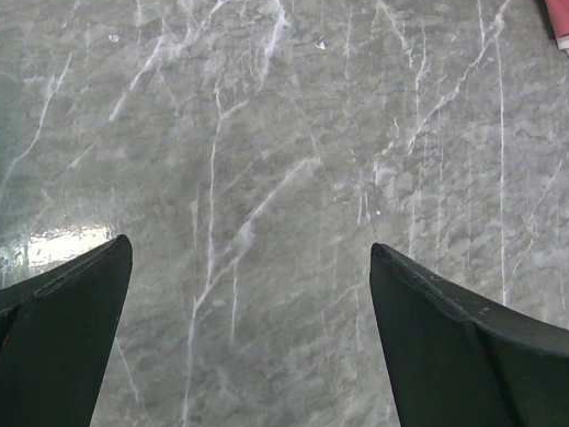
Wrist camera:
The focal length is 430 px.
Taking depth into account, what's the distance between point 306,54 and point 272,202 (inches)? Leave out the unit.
5.5
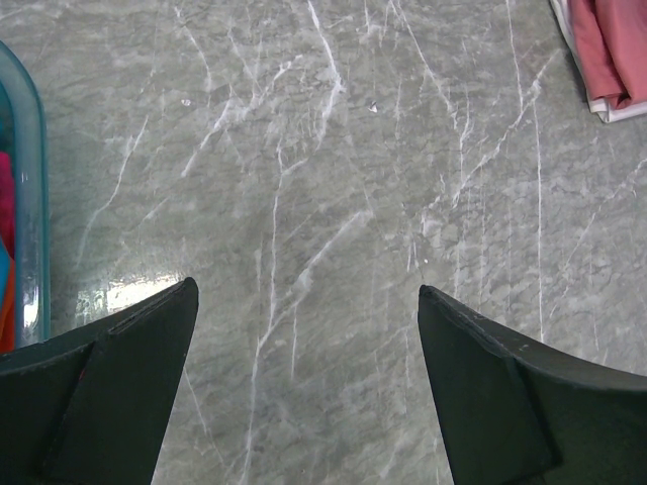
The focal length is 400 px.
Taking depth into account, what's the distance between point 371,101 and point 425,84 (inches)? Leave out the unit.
2.9
